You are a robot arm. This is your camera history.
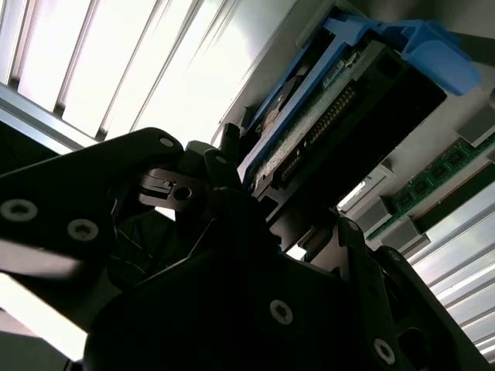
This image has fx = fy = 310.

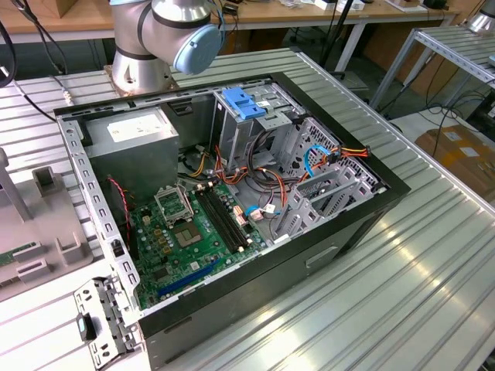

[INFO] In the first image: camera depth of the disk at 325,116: 90mm.
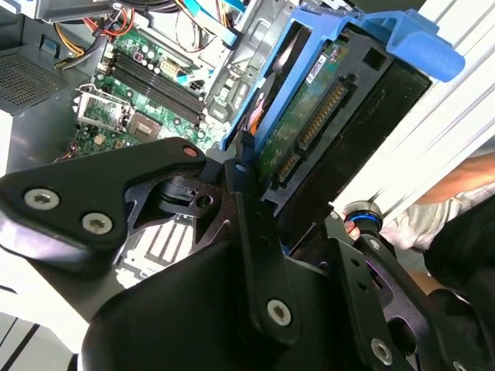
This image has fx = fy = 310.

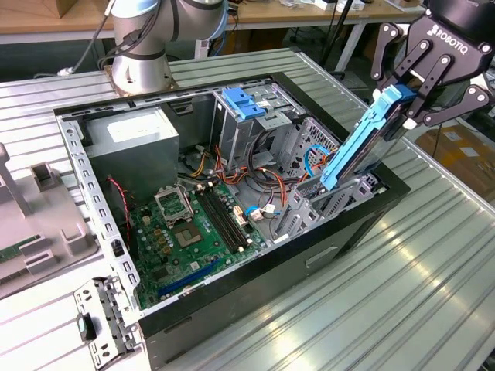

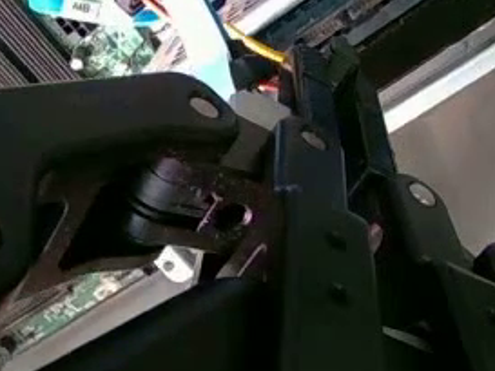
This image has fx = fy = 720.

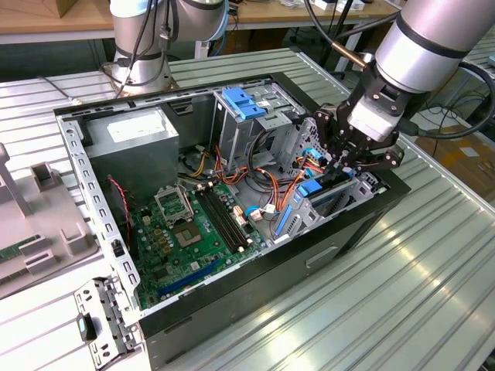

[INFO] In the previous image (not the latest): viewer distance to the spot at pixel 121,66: 314mm.
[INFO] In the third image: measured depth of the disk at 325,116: 102mm.
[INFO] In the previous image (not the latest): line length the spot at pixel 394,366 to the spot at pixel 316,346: 19mm.
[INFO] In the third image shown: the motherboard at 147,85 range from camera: 410mm.
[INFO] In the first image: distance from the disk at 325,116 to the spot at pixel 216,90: 168mm.
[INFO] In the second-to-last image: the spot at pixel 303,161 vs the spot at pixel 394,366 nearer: The spot at pixel 394,366.
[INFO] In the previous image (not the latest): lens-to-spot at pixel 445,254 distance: 113mm.
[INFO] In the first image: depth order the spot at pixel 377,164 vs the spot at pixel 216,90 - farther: The spot at pixel 216,90.
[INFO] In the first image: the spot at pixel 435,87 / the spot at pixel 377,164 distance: 25mm.
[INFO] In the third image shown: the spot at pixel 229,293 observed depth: 72mm.
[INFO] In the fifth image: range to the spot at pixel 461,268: 113mm.
